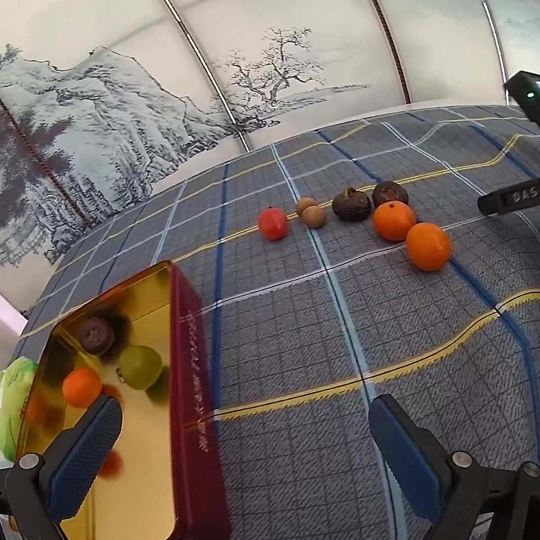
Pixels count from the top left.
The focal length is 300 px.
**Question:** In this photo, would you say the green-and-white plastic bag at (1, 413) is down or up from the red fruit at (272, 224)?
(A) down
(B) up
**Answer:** A

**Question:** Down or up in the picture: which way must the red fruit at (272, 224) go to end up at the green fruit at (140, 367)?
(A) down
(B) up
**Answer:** A

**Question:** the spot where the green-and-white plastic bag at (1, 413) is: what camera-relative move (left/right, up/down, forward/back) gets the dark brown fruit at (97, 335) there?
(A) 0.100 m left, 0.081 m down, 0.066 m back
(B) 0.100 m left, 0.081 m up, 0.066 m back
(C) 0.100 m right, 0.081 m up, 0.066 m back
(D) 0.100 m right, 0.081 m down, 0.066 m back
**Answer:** A

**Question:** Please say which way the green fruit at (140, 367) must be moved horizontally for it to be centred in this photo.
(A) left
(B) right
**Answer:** B

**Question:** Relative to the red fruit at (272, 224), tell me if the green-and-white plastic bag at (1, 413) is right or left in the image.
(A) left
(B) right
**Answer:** A

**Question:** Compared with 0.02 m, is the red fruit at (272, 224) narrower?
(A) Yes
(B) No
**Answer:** B

